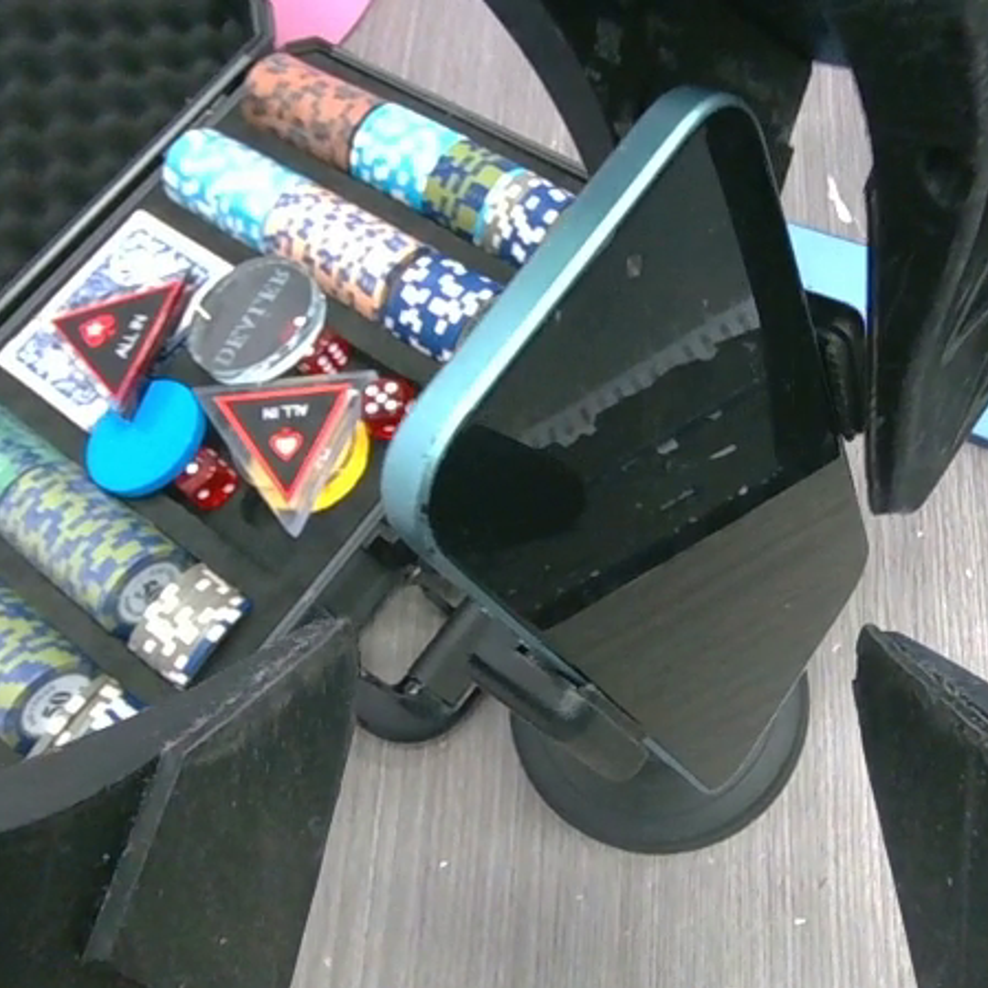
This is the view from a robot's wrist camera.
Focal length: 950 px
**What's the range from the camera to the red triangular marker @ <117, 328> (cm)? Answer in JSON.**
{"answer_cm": 38.7}

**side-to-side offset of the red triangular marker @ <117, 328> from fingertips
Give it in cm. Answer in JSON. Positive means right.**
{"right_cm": -20.2}

